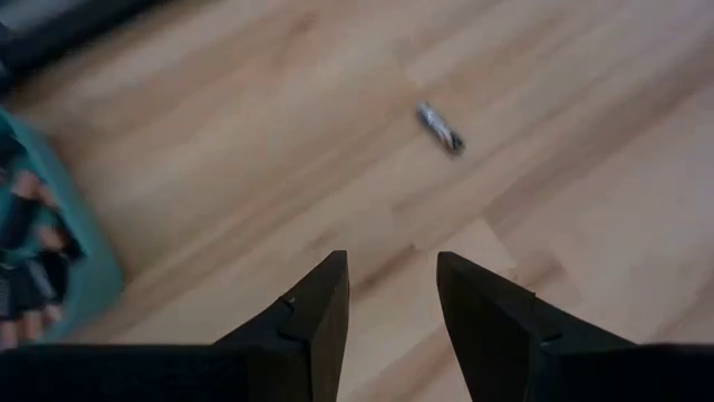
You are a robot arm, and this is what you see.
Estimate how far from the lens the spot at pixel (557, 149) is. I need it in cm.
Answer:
26.0 cm
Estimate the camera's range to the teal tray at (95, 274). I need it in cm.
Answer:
19.6 cm
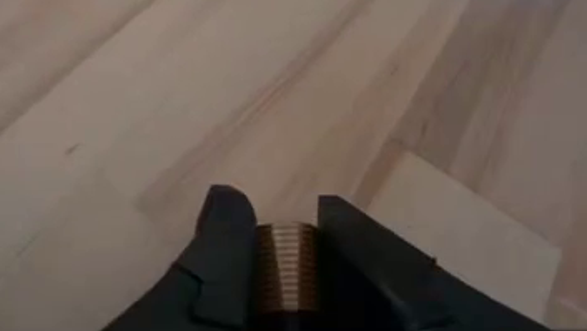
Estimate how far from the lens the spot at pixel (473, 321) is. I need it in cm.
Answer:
6.3 cm
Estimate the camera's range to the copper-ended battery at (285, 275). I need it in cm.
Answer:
8.8 cm
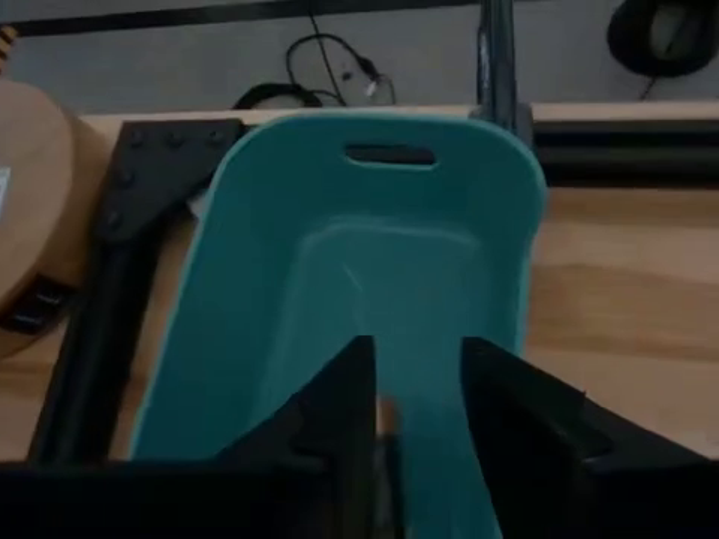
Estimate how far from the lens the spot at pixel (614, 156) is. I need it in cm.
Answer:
18.1 cm
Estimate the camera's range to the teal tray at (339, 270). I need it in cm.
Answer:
19.9 cm
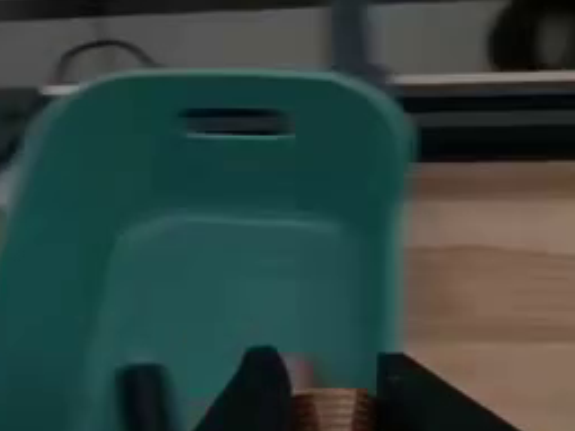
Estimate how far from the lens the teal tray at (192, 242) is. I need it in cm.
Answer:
24.3 cm
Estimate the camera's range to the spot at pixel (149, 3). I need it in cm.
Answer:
155.9 cm
